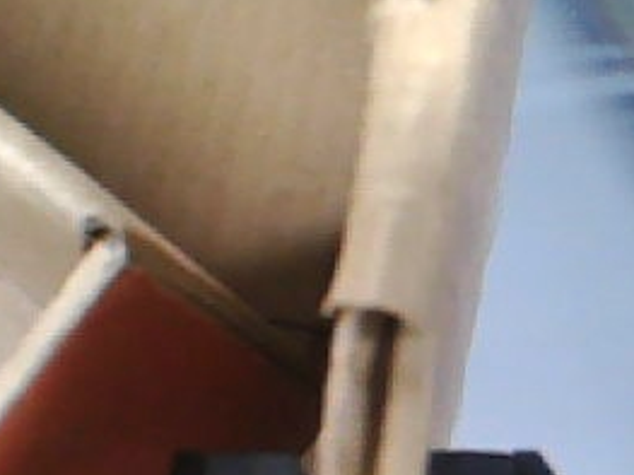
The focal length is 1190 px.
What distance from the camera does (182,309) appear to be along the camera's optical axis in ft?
0.460

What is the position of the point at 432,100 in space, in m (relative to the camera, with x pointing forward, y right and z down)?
(0.103, 0.010, -0.012)

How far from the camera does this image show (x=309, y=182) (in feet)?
0.944

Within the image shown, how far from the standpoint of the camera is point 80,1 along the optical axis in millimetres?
317

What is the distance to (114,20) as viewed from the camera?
31.4cm

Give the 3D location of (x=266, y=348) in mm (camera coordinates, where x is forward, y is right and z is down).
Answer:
(168, -7, 16)

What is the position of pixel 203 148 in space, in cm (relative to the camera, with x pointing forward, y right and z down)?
(29.5, -2.8, -2.2)

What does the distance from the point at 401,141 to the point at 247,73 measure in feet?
0.669

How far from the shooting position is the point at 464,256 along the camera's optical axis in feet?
0.405

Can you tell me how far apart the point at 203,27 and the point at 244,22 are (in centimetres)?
1.1

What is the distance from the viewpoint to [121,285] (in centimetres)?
12.9

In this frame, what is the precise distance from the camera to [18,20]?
12.46 inches

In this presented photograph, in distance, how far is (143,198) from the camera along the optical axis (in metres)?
0.288

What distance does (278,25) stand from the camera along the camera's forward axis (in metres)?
0.305

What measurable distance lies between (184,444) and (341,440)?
2.87 inches

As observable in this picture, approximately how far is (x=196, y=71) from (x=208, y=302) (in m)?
0.164
